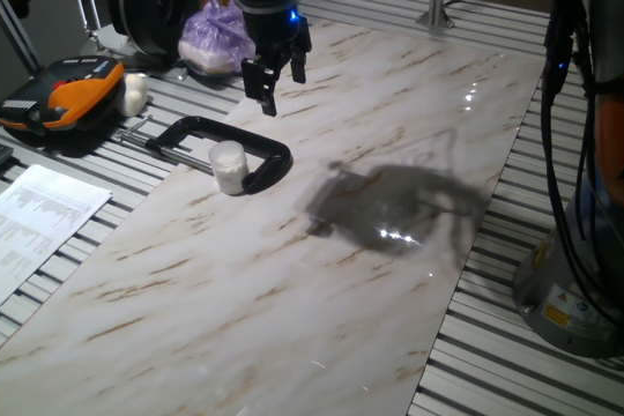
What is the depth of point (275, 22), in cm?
70.3
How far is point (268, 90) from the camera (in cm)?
76.3
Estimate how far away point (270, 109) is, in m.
0.79
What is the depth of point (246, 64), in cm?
72.3
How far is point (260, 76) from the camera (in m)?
0.73
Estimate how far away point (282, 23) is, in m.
0.71
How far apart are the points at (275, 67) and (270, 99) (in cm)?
4.9
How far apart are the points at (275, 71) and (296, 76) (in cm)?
10.2
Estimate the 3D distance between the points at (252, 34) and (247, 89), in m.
0.07
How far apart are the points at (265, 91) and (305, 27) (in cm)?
12.4
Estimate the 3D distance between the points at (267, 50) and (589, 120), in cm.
43.0
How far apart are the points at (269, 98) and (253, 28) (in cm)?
10.5
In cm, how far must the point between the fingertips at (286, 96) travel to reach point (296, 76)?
4.3
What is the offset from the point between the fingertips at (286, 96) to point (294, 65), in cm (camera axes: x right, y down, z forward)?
1.2, -5.0, 0.5
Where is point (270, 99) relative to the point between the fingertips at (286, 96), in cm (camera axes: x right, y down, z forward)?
-1.5, 1.7, -5.5
